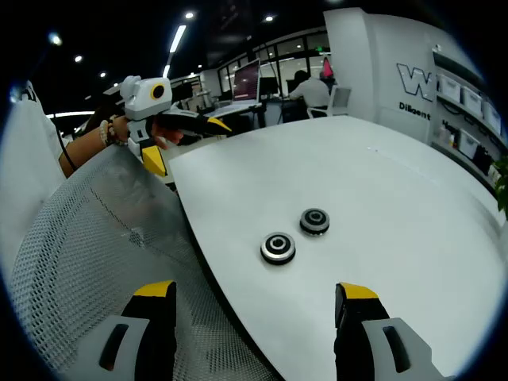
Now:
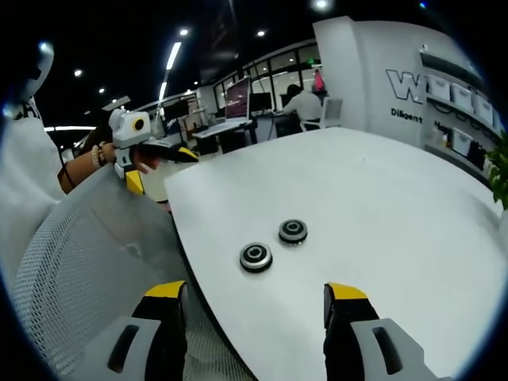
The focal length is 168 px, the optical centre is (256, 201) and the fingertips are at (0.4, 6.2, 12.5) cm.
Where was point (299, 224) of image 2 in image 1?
[322, 214]
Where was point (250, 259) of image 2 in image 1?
[273, 250]
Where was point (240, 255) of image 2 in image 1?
[262, 246]
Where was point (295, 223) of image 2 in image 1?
[318, 212]
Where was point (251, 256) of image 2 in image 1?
[274, 247]
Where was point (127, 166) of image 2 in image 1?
[143, 141]
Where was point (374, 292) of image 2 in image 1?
[387, 289]
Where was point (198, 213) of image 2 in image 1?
[209, 197]
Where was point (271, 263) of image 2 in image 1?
[294, 255]
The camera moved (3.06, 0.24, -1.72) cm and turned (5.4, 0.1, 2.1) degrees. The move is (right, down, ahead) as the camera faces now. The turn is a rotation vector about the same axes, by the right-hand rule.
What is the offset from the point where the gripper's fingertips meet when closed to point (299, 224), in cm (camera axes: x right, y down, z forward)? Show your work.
In image 1: (322, 214)
Lens distortion: too large to triangulate
Estimated depth ≈ 24.8 cm
Right of the camera ≈ 6.6 cm
Down from the camera ≈ 3.5 cm
From the fingertips = (right, down, depth) - fingertips = (6.6, 3.5, 24.8) - (0.4, 6.2, 12.5) = (6.2, -2.7, 12.3) cm
If I closed now, would that point be between the fingertips? no
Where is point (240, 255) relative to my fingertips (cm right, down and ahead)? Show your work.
In image 1: (262, 246)
Lens distortion: small
Without the rotation = (262, 246) rotated by (-5.4, -0.1, -2.1) degrees = (264, 263)
Parallax in x = 264 - 240 = 24 px
Pixels from centre = 264 - 256 = 8 px
Depth = (focal length × move right - pixels from centre × move ahead) / parallax = (168 × 3.06 - 8 × (-1.72)) / 24 = (514.08 - (-13.76)) / 24 = 527.84 / 24 = 22.0 cm
Right of the camera ≈ -2.1 cm
Down from the camera ≈ 7.5 cm
From the fingertips = (right, down, depth) - fingertips = (-2.1, 7.5, 22.0) - (0.4, 6.2, 12.5) = (-2.5, 1.3, 9.5) cm
If I closed now, would that point be between the fingertips? no
